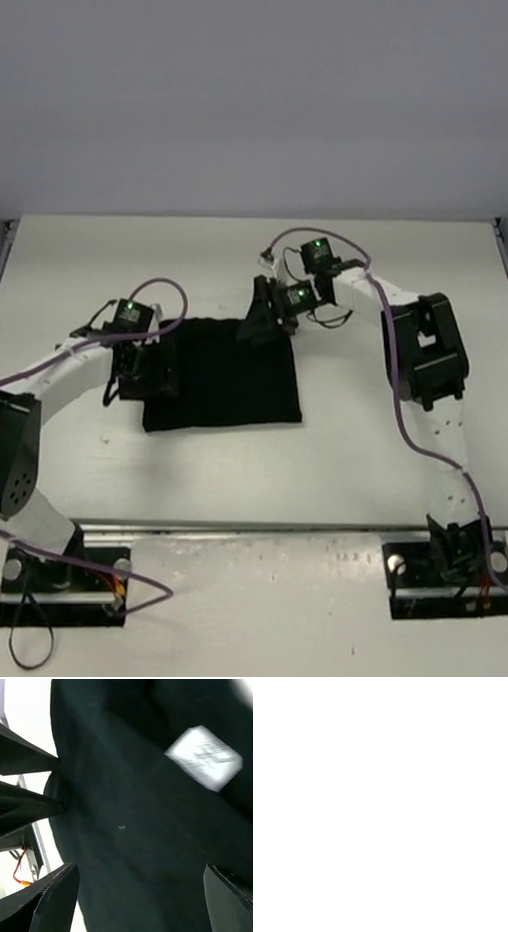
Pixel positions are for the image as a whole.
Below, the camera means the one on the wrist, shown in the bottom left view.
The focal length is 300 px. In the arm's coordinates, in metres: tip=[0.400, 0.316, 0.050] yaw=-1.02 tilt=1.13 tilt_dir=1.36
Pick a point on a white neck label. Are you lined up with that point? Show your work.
White neck label: pixel (205, 757)
Spot straight below the gripper: (187, 858)
Gap right in the image ≈ 0.005 m
Gap up in the image ≈ 0.053 m
Image right, in the arm's axes = (cos(yaw), sin(yaw)) = (cos(-1.02), sin(-1.02)) = (0.523, -0.852)
Image up, in the arm's axes = (-sin(yaw), cos(yaw)) = (0.852, 0.523)
Move = gap right × image right + gap up × image up = 0.005 × (0.523, -0.852) + 0.053 × (0.852, 0.523) = (0.048, 0.023) m
Goal = tip + move = (0.400, 0.316) + (0.048, 0.023) = (0.448, 0.339) m
Distance to move = √(0.048² + 0.023²) = 0.053 m
Lined up (within 0.02 m)? 0.053 ≥ 0.02, so no
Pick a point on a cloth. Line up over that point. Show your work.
Cloth: pixel (150, 843)
Spot straight below the gripper: (187, 858)
Gap right in the image ≈ -0.032 m
Gap up in the image ≈ 0.002 m
Image right, in the arm's axes = (cos(yaw), sin(yaw)) = (cos(-1.02), sin(-1.02)) = (0.523, -0.852)
Image up, in the arm's axes = (-sin(yaw), cos(yaw)) = (0.852, 0.523)
Move = gap right × image right + gap up × image up = -0.032 × (0.523, -0.852) + 0.002 × (0.852, 0.523) = (-0.015, 0.028) m
Goal = tip + move = (0.400, 0.316) + (-0.015, 0.028) = (0.385, 0.344) m
Distance to move = √((-0.015)² + 0.028²) = 0.032 m
Lined up already (within 0.02 m)? 0.032 ≥ 0.02, so no
